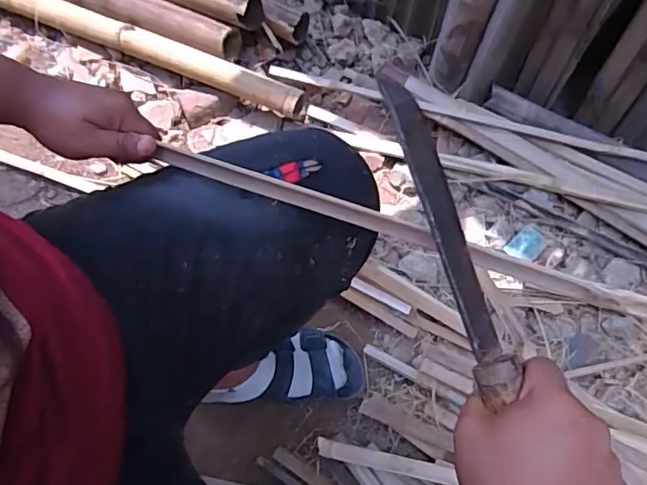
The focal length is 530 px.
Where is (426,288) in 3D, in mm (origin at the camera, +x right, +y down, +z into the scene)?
(168, 75, 864)

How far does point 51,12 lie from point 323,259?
2.850 ft

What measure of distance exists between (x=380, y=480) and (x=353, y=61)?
2.429 ft

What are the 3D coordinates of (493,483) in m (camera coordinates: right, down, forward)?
(0.094, 0.134, 0.291)

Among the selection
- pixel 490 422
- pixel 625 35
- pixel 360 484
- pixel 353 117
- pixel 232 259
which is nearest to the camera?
pixel 490 422

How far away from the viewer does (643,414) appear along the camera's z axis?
77.1 centimetres

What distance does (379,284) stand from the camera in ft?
2.754

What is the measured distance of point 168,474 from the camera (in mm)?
439

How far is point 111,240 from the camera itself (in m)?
0.473

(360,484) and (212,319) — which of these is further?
(360,484)

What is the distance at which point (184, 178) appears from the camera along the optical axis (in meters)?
0.481

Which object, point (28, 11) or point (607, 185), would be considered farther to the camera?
point (28, 11)

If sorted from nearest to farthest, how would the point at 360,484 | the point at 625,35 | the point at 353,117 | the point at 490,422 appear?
the point at 490,422, the point at 360,484, the point at 625,35, the point at 353,117

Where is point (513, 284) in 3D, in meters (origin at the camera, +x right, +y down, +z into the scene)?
(0.312, 0.070, 0.871)

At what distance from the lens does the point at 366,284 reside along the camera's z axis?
33.04 inches

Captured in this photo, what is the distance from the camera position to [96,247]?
1.554ft

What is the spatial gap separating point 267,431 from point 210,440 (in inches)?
3.28

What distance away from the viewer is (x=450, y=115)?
930 mm

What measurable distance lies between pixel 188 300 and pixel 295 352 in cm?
35.6

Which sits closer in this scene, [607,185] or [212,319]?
[212,319]

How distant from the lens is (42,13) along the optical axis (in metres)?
1.032

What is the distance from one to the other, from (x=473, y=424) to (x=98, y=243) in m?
0.345

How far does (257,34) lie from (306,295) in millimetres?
661
